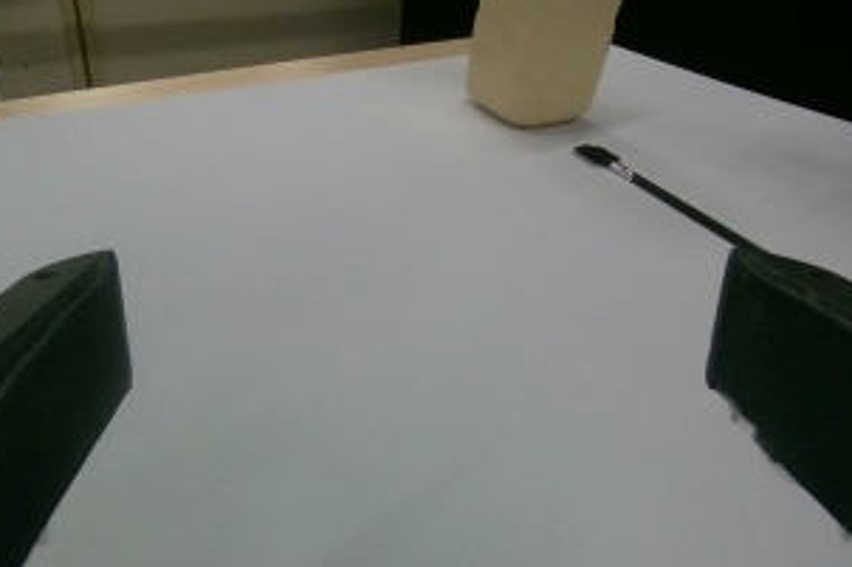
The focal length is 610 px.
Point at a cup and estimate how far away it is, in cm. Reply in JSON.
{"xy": [543, 15], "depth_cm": 42.2}
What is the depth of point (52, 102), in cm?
50.3
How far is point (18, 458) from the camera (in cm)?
6.5
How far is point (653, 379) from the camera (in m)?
0.25
